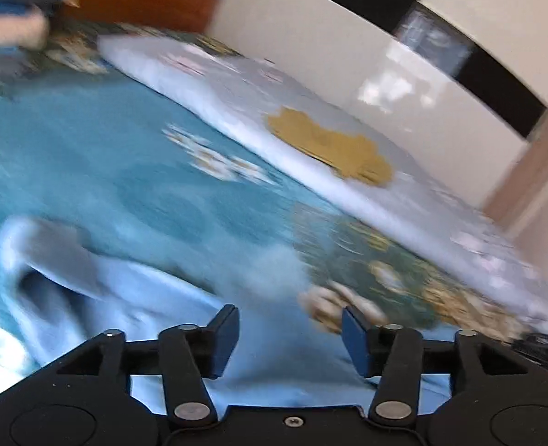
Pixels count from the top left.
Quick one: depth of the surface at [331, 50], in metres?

1.807

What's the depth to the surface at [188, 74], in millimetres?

735

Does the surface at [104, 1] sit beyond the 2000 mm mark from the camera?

no

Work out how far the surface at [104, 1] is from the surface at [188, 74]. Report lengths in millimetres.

667

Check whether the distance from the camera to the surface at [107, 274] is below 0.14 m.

no

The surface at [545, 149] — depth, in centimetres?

261.6

